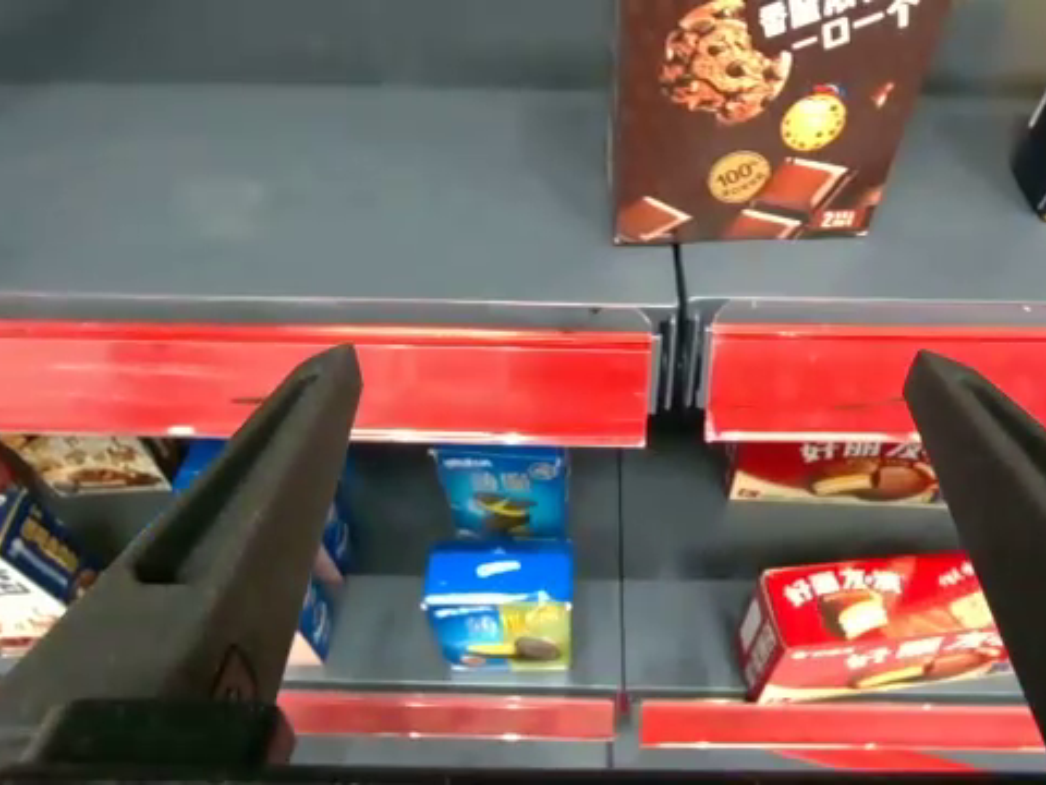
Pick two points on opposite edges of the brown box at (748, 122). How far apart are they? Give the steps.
Physical span: about 9.5 cm
Endpoints: (615, 122), (903, 122)
Span in the image = 903 - 615 = 288 px
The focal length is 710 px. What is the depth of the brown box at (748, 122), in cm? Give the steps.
Depth = focal length * physical span / span in the image = 710 * 9.5 / 288 = 23.4 cm
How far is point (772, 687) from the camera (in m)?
0.54
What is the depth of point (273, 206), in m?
0.27
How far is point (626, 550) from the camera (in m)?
0.65
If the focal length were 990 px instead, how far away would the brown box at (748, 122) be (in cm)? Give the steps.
Depth = focal length * physical span / span in the image = 990 * 9.5 / 288 = 32.7 cm
